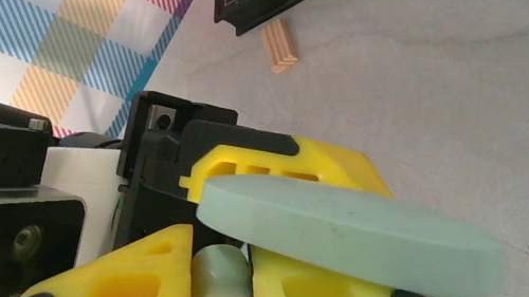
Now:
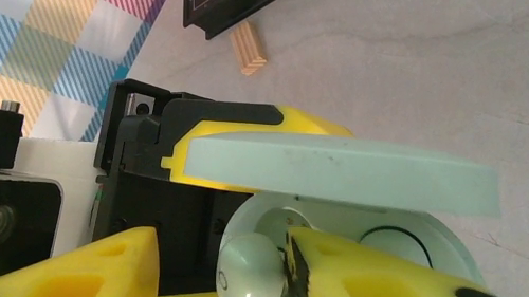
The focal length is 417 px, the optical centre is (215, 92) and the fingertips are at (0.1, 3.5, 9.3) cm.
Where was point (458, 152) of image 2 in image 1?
[496, 160]
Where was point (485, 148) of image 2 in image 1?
[525, 156]
